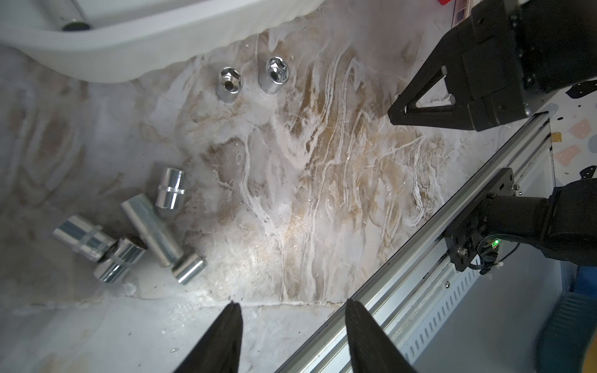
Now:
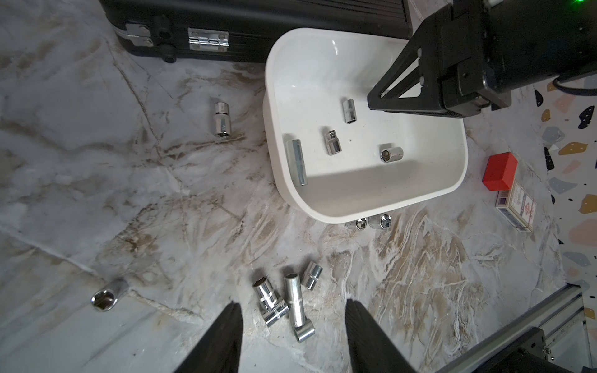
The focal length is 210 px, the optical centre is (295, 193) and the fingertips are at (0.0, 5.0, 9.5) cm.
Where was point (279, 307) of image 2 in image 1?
[122, 251]
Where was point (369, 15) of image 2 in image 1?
out of view
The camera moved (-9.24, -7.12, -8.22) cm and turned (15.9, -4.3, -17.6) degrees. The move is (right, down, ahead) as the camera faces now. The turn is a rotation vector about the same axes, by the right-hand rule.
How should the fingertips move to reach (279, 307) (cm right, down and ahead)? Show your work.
Same point in image 1: (122, 251)
Lens distortion: small
Corrected for the turn = (122, 251) rotated by (-15.9, 4.3, 17.6) degrees = (116, 256)
Parallax in x = 116 - 279 = -163 px
Pixels from centre = 116 - 295 = -179 px
Depth = (focal length · move right - pixels from centre · move ahead) / parallax = (210 · (-9.24) - (-179) · (-8.22)) / (-163) = (-1940.4 - 1471.38) / (-163) = -3411.78 / (-163) = 20.9 cm
Right of the camera ≈ -1.6 cm
Down from the camera ≈ 10.5 cm
From the fingertips = (right, down, depth) - fingertips = (-1.6, 10.5, 20.9) - (0.0, 5.0, 9.5) = (-1.6, 5.5, 11.4) cm
Between the fingers? no
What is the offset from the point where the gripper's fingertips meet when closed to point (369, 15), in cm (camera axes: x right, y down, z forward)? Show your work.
Same point in image 1: out of view, so can't triangulate
Depth by eye ≈ 21.8 cm
Right of the camera ≈ 7.7 cm
Down from the camera ≈ -17.4 cm
From the fingertips = (right, down, depth) - fingertips = (7.7, -17.4, 21.8) - (0.0, 5.0, 9.5) = (7.7, -22.4, 12.3) cm
Between the fingers? no
